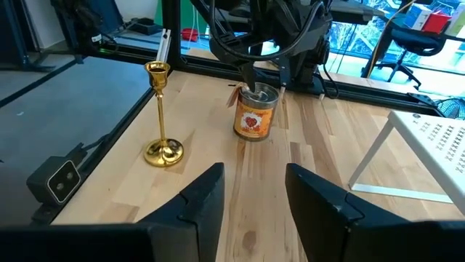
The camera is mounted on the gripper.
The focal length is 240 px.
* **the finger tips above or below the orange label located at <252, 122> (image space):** below
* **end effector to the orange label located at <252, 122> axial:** 31.9 centimeters
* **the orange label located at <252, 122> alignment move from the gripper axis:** right 1.7 centimeters, down 8.4 centimeters
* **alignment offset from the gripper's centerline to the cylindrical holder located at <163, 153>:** left 13.4 centimeters, down 11.8 centimeters
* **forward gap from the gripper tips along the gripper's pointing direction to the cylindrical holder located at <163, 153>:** 26.0 centimeters
